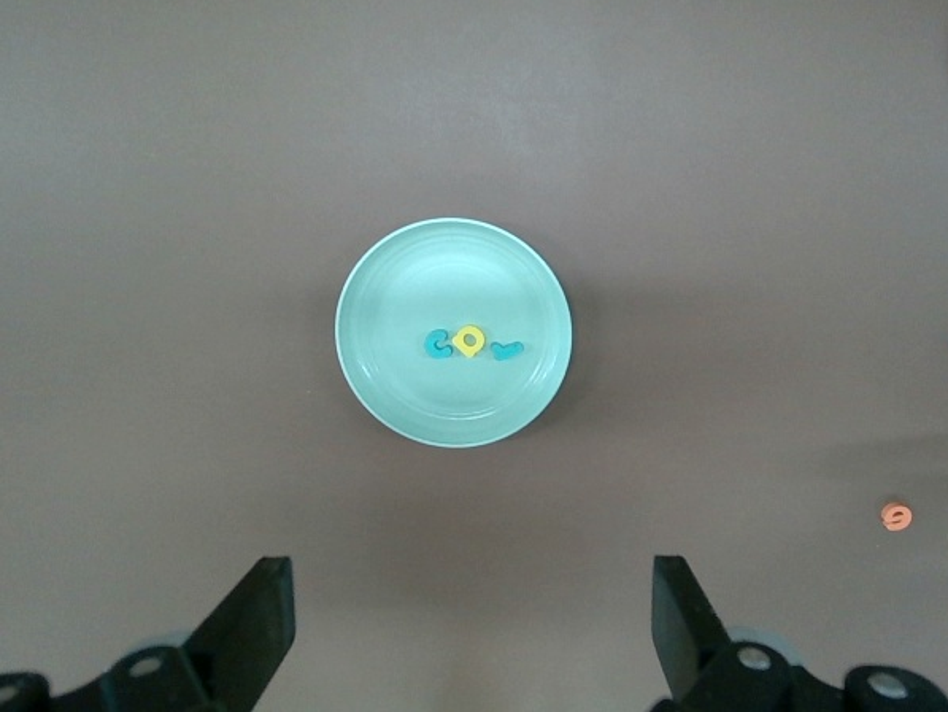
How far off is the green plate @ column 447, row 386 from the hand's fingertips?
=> Estimated at 15.1 inches.
